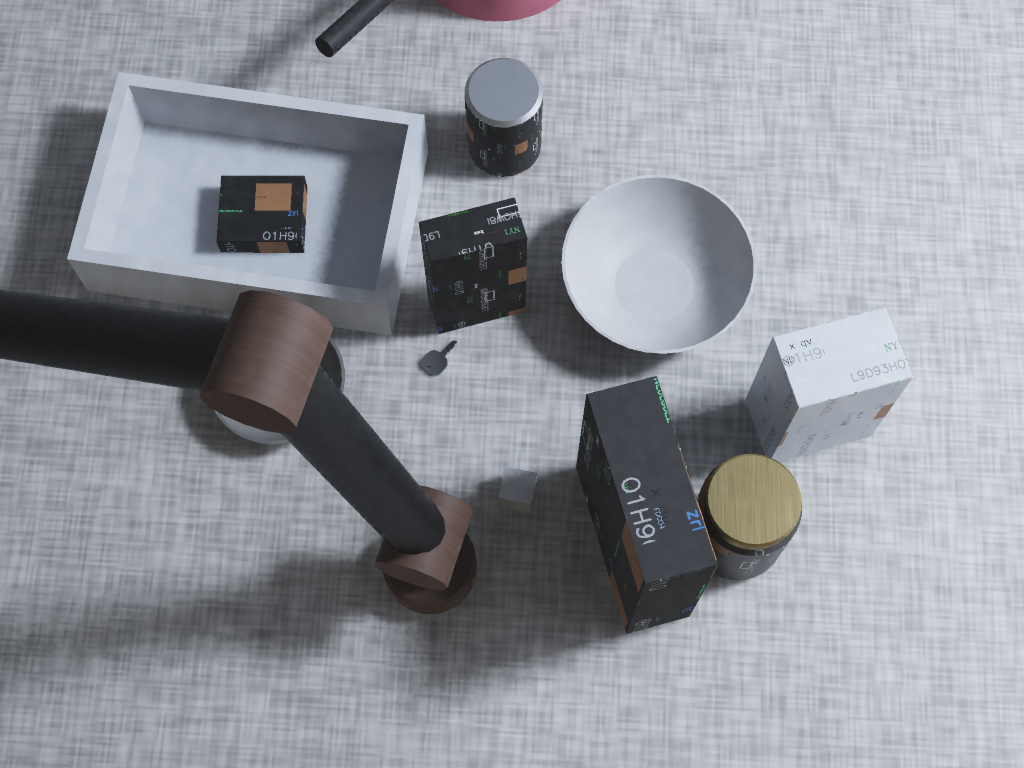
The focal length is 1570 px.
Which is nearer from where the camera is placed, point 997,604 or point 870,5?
point 997,604

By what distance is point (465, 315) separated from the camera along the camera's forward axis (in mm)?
1483

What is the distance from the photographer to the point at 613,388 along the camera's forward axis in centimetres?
127.2

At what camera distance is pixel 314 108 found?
4.944 feet

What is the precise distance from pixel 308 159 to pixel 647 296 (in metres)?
0.365

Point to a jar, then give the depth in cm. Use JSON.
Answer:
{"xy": [749, 514], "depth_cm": 132.6}

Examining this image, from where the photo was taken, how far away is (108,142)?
58.83 inches

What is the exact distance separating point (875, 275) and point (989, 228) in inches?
4.99

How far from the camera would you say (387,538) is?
1.249 meters

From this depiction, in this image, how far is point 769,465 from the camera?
1.341m

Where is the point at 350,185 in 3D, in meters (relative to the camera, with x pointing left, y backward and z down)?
(0.160, -1.559, -0.197)

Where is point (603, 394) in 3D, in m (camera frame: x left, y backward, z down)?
(-0.074, -1.270, 0.008)

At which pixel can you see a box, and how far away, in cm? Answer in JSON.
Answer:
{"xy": [262, 214], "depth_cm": 152.0}

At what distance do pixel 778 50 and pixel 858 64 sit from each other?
0.083 meters

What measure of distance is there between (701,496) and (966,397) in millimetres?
313

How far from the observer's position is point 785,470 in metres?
1.339

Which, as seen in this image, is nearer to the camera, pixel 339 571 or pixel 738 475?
pixel 738 475

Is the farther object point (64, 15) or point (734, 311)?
point (64, 15)

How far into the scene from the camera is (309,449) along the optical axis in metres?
1.069
